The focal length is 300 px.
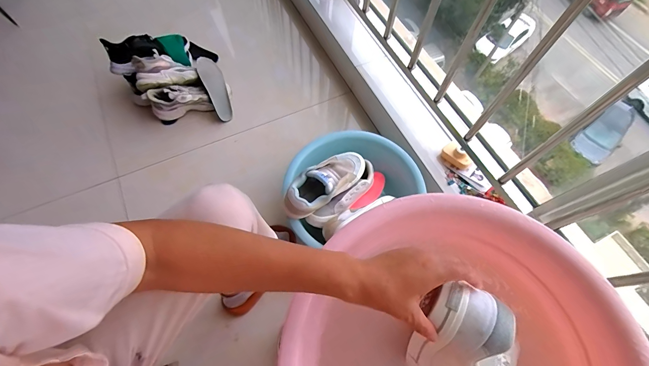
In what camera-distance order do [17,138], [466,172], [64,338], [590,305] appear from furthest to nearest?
[17,138]
[466,172]
[590,305]
[64,338]

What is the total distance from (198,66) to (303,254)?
900 millimetres

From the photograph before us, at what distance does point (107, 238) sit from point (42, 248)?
46mm

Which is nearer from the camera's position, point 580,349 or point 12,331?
point 12,331

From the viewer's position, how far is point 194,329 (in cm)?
72.7

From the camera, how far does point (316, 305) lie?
1.508ft

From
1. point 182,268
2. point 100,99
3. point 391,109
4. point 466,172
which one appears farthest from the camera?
point 100,99

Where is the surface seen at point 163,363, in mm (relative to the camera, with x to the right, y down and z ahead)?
(-367, 412, 689)

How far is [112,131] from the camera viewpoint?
1057 millimetres

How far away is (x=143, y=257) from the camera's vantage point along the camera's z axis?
282 mm

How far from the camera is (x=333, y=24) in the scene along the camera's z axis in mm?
1188

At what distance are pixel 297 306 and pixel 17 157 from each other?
4.518 ft

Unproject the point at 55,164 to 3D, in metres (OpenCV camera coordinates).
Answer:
(-1.074, -0.075, 1.206)

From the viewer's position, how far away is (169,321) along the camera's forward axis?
391mm

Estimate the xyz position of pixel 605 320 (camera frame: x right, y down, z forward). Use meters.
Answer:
(0.377, 0.184, 0.404)

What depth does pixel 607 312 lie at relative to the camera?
402 millimetres

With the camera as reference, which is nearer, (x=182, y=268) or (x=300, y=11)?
(x=182, y=268)

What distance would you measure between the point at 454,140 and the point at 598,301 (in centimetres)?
49.6

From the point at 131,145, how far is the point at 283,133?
1.701 ft

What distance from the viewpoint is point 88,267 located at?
22.9 cm

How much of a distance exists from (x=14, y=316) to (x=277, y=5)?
1.869 meters

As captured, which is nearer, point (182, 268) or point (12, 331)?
point (12, 331)

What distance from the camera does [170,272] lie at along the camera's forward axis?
293 millimetres
